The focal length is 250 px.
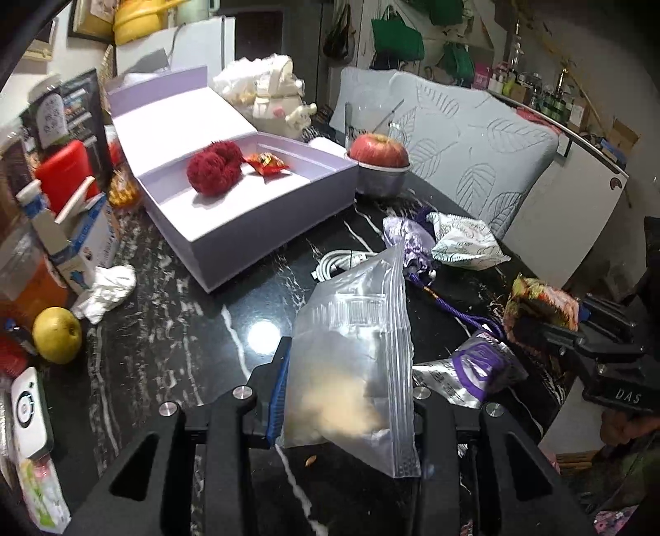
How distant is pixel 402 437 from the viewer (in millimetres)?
61

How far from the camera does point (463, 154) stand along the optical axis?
435mm

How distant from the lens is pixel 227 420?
6.4 cm

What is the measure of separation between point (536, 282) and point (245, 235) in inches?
8.83

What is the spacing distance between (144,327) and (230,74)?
525mm

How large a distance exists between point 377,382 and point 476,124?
58.2 centimetres

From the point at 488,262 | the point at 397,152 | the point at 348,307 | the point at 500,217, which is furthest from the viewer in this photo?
the point at 500,217

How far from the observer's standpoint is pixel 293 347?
0.326 ft

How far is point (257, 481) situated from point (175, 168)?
1.277 ft

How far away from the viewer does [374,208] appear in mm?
324

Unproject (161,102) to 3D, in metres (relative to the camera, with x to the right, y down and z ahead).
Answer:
(-0.329, -0.350, 0.325)

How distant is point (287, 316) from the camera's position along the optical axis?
203 mm

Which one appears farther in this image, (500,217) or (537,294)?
(500,217)

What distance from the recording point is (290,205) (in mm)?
239

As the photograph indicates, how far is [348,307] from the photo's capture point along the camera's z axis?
8.9cm

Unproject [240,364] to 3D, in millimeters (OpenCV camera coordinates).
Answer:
(-65, 63, 171)

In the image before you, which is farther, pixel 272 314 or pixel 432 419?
pixel 272 314
